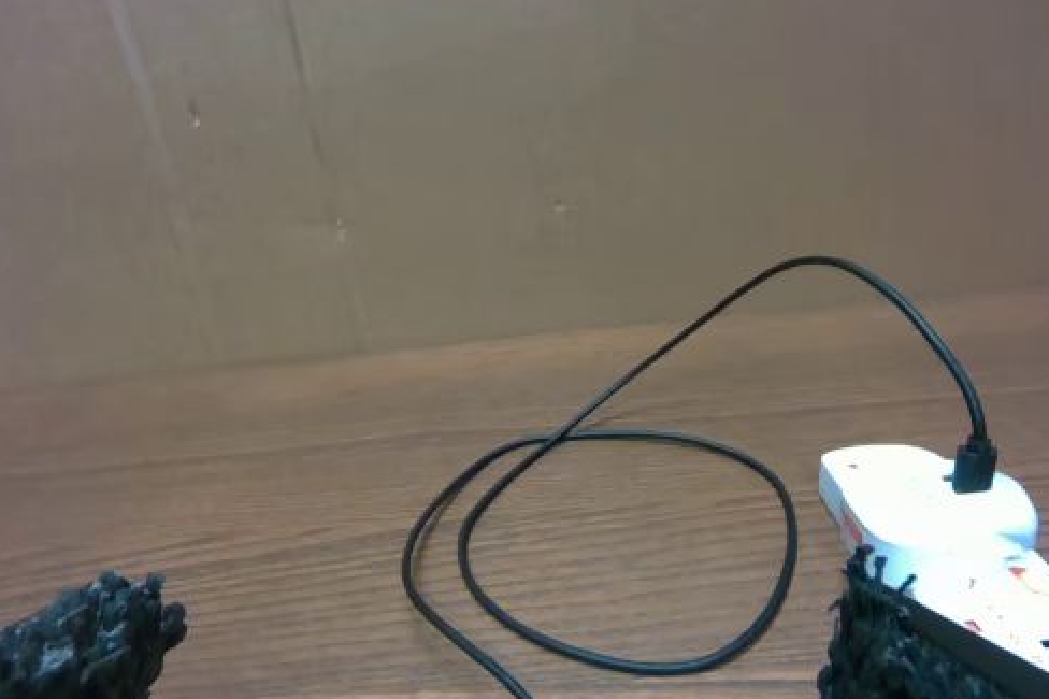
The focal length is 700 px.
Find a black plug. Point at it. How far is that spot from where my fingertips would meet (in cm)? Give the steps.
Where the fingertips would meet: pixel (501, 614), depth ≈ 9.5 cm
Black plug: pixel (974, 461), depth ≈ 28.0 cm
Forward = object depth - fingertip depth = 28.0 - 9.5 = 18.5 cm
Right of the fingertips ≈ 19.1 cm
Down from the fingertips ≈ 0.7 cm
Distance = √(forward² + right² + down²) = √(18.5² + 19.1² + 0.7²) = 26.6 cm
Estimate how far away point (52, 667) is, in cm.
7.2
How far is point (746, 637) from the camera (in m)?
0.301
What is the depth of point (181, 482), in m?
0.488
